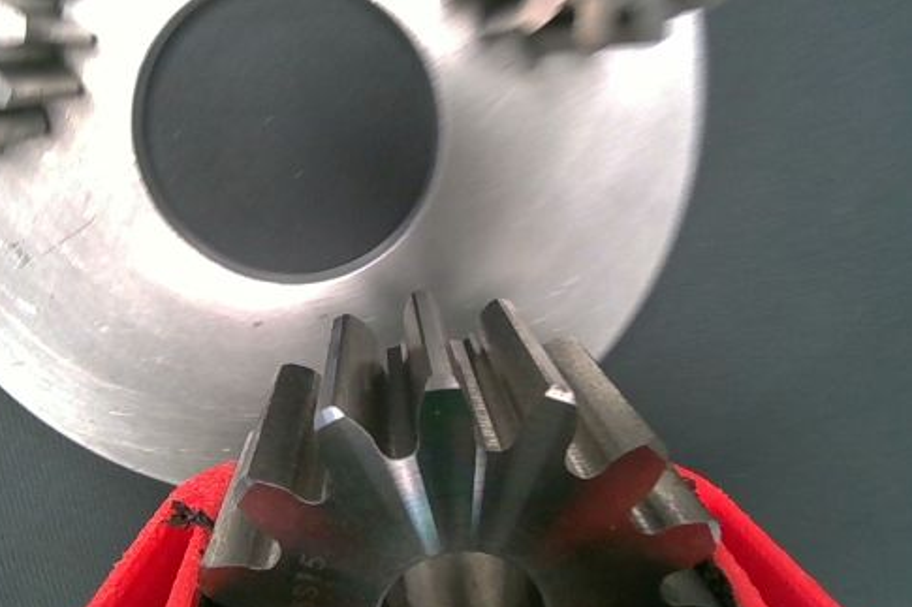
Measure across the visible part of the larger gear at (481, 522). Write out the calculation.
Real size ~ 4.7 cm
Edge pixels: (219, 522), (709, 522)
Size in pixels = 709 - 219 = 490 px
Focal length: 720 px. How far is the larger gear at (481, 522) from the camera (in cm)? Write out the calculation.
Distance = focal length * real size / size in pixels = 720 * 4.7 / 490 = 6.9 cm
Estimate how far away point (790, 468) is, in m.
0.154
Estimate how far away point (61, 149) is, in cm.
11.9
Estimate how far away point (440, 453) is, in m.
0.066
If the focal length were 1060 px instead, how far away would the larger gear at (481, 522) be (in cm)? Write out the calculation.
Distance = focal length * real size / size in pixels = 1060 * 4.7 / 490 = 10.2 cm
